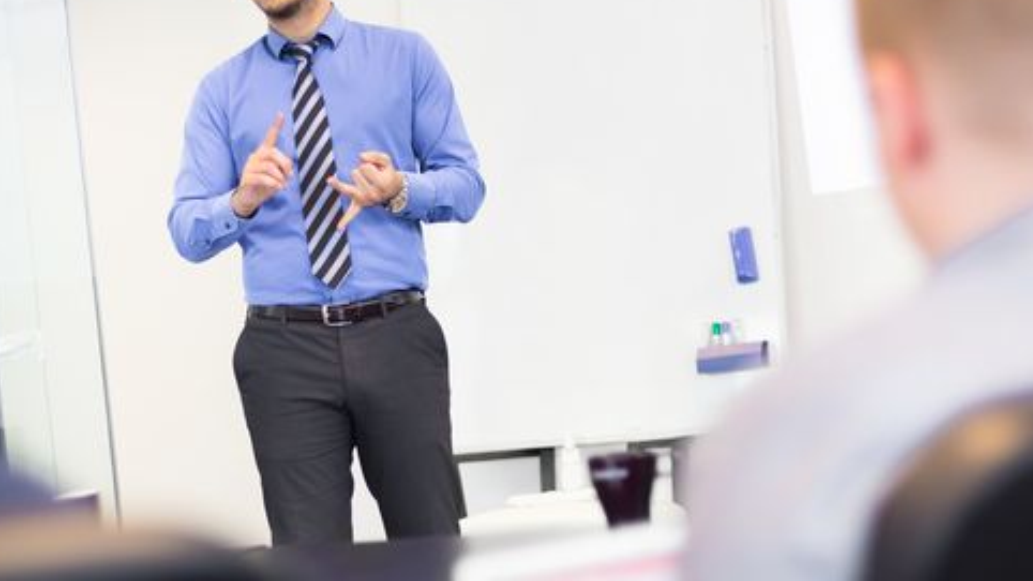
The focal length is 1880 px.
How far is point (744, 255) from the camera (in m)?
4.766
